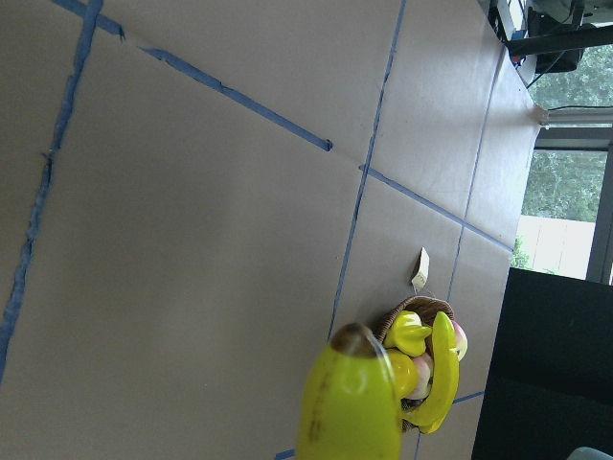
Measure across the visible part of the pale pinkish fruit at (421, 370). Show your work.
Physical size ≈ 6.9 cm
Edge pixels: (418, 399), (423, 354)
Apparent size = sqrt((423 - 418)^2 + (399 - 354)^2) = 45 px
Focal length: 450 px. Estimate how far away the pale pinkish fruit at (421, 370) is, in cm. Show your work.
Depth = focal length * physical size / apparent size = 450 * 6.9 / 45 = 69.0 cm
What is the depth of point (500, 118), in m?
1.03
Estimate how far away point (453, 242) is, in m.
0.91
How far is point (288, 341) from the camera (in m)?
0.55
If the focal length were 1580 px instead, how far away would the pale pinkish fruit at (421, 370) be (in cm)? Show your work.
Depth = focal length * physical size / apparent size = 1580 * 6.9 / 45 = 242.3 cm
